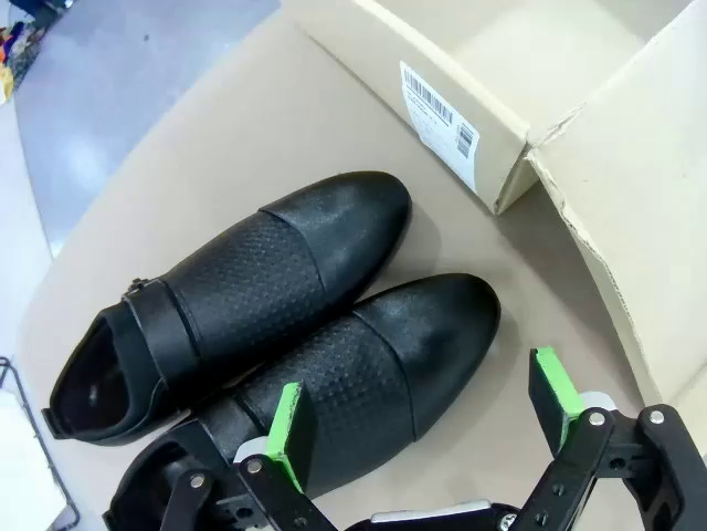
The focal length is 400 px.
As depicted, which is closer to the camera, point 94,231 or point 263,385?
point 263,385

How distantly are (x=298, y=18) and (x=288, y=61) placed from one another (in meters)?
0.036

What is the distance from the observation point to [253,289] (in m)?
0.208

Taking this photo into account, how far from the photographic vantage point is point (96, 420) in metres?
0.192

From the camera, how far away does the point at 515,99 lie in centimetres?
23.4

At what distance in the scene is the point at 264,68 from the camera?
277 millimetres

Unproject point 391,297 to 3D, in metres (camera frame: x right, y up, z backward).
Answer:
(0.017, -0.007, -0.220)

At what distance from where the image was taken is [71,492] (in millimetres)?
293

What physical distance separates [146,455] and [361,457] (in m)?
0.120

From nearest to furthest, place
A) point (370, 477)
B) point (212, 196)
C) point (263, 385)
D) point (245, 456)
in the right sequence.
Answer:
1. point (245, 456)
2. point (263, 385)
3. point (370, 477)
4. point (212, 196)

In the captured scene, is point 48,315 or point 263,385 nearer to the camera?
point 263,385

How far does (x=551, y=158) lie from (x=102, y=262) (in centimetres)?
34.3

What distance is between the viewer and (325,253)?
0.218 metres

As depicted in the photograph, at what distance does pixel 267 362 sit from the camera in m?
0.212

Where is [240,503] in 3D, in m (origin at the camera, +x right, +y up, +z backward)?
(-0.031, -0.055, -0.088)

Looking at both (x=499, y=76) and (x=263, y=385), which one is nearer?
(x=263, y=385)

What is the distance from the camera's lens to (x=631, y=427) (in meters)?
0.085

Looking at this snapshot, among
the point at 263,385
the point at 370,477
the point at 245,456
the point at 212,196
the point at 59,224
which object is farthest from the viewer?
the point at 59,224

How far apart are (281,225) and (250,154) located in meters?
0.084

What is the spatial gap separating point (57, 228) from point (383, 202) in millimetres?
1929

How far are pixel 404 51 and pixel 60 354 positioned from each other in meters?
0.386

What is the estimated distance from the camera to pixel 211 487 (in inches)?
3.47

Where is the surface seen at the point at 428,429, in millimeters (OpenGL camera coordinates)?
(39, -86, -224)
